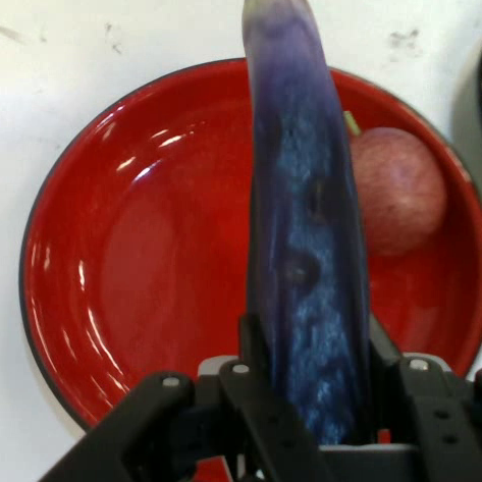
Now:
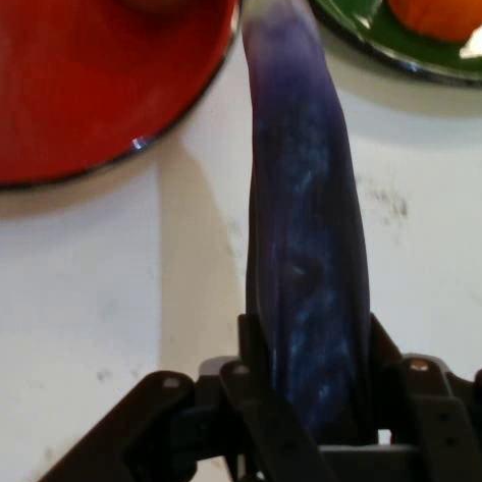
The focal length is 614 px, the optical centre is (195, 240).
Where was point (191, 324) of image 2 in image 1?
out of view
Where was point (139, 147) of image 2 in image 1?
hidden
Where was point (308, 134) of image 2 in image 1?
moved
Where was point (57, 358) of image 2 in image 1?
out of view
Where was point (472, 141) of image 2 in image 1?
out of view
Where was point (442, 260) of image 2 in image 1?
out of view
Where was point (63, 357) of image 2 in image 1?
out of view
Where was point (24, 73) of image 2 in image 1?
hidden
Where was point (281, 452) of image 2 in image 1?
on the gripper
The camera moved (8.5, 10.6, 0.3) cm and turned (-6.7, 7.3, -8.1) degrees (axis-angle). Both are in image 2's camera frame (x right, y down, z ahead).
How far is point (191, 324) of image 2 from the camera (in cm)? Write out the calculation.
In image 1: out of view, so can't triangulate
Depth ≈ 30.6 cm
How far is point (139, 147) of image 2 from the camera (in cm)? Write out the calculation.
In image 1: hidden, so can't triangulate
Depth ≈ 29.7 cm
